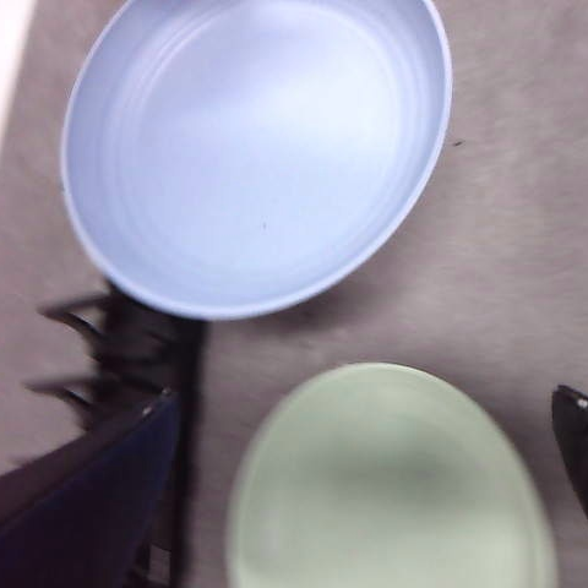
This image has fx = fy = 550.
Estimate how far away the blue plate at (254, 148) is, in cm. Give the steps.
Real span ≈ 19.2 cm
Edge pixels: (60, 160), (436, 160)
Span in the image = 436 - 60 = 376 px
Distance = focal length × real span / span in the image = 550 × 19.2 / 376 = 28.1 cm
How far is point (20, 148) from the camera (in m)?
0.719
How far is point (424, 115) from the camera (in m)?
0.284
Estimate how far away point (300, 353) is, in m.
0.404
